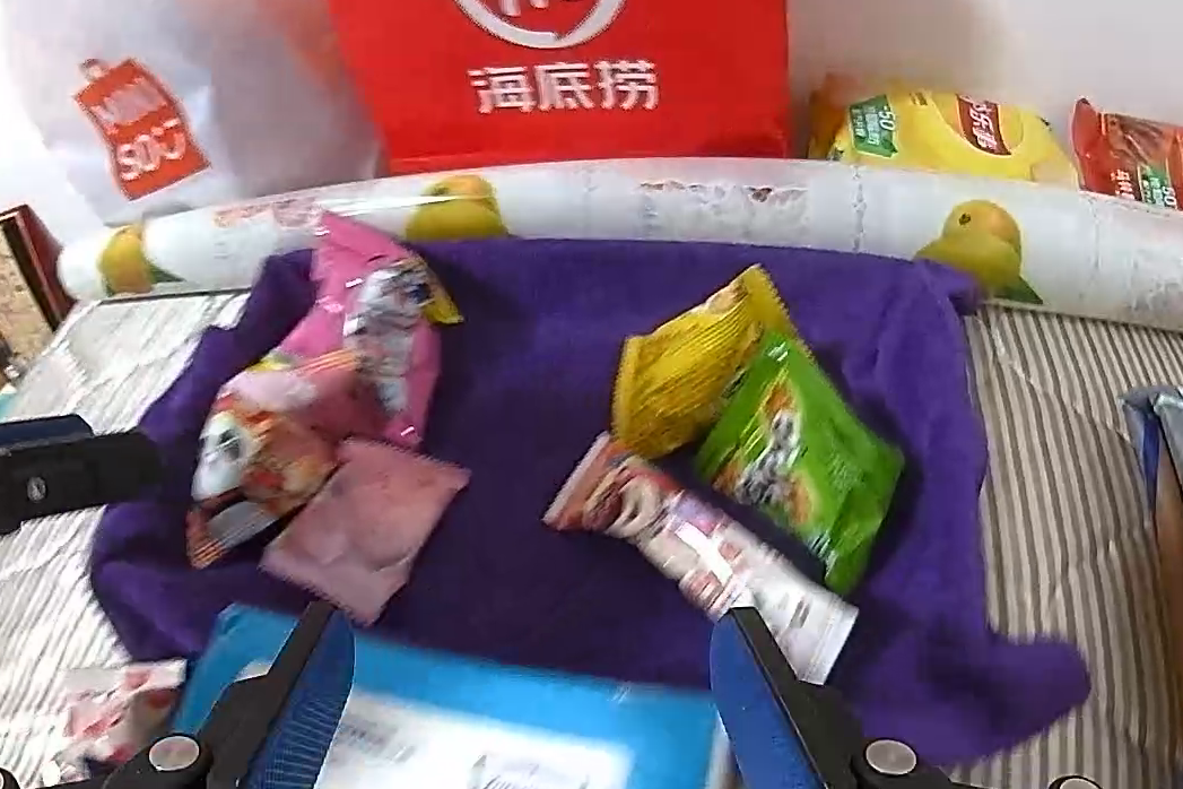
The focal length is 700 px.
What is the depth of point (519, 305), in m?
0.332
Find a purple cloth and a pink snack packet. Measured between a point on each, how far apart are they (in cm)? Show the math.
Purple cloth: at (515, 590), depth: about 24.9 cm
Pink snack packet: at (358, 535), depth: about 24.9 cm
Difference across the image: about 6.1 cm
Depth difference = 24.9 - 24.9 = 0.0 cm
Straight-line distance = sqrt(difference across the image^2 + depth difference^2) = sqrt(6.1^2 + 0.0^2) = 6.1 cm
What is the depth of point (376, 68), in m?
0.325
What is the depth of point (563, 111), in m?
0.324
